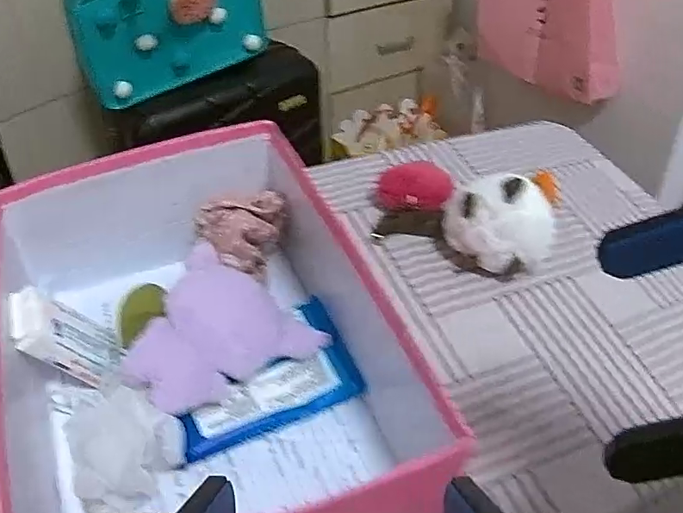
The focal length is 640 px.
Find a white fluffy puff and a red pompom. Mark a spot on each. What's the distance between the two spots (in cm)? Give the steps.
White fluffy puff: at (496, 219), depth ≈ 44.6 cm
Red pompom: at (410, 184), depth ≈ 51.1 cm
Difference in the image plane ≈ 6.8 cm
Depth difference = 51.1 - 44.6 = 6.5 cm
Total distance = √(difference in the image plane² + depth difference²) = √(6.8² + 6.5²) = 9.4 cm
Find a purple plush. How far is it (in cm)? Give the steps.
Location: (223, 328)
Edge pixels: (169, 414), (265, 290)
Apparent size = √((265 - 169)² + (414 - 290)²) = 157 px
Actual size ≈ 9.6 cm
Distance from the camera = focal length × actual size / apparent size = 640 × 9.6 / 157 = 39.1 cm
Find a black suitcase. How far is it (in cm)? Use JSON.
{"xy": [276, 86], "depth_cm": 99.4}
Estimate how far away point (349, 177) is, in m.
0.573
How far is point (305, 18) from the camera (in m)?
1.173
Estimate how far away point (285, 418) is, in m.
0.386
